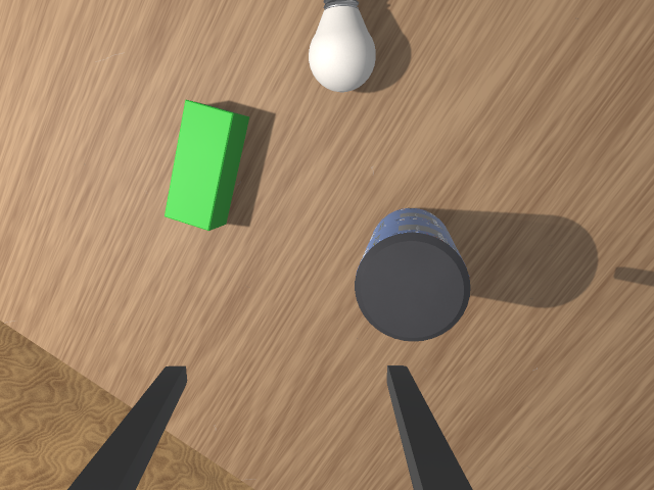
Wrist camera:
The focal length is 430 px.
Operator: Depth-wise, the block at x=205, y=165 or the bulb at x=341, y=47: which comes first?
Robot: That's the bulb.
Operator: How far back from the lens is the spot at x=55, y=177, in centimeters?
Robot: I'd say 41.2 cm.
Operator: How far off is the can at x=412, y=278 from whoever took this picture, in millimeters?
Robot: Approximately 246 mm.
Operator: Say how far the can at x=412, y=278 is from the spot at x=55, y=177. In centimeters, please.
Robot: Looks like 35.9 cm.
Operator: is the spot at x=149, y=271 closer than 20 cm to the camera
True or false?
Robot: false
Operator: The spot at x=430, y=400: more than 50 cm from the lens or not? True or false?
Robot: false
